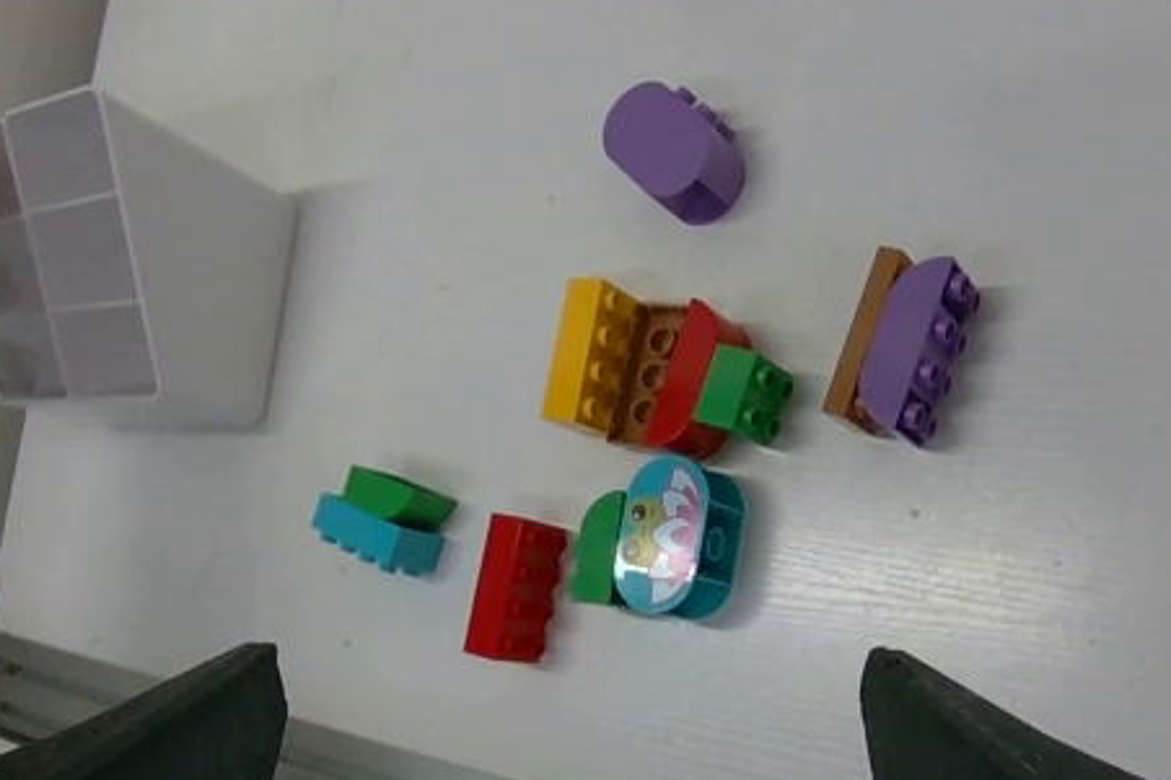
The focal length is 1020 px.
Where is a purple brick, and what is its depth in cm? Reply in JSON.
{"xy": [933, 299], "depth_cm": 34.8}
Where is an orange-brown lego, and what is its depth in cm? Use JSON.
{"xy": [840, 402], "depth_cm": 36.3}
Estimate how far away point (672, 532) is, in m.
0.396
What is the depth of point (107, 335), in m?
0.565
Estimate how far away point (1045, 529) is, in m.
0.348
